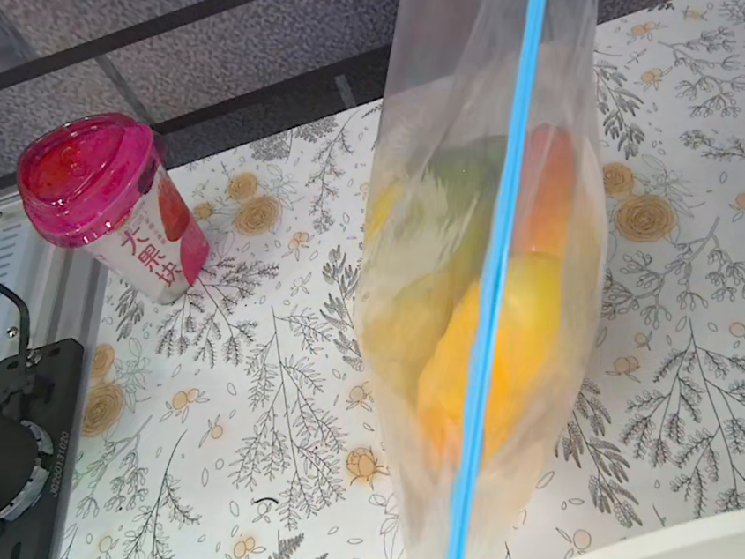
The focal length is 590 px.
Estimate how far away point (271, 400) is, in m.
0.40
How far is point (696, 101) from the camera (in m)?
0.45
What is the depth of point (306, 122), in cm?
59.3
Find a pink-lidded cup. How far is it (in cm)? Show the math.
Position in the image: (100, 198)
Edge pixels: (57, 244), (172, 185)
Span in the image = √((172 - 57)² + (244 - 185)²) = 129 px
Real span ≈ 8.1 cm
Depth = focal length · real span / span in the image = 590 · 8.1 / 129 = 37.0 cm
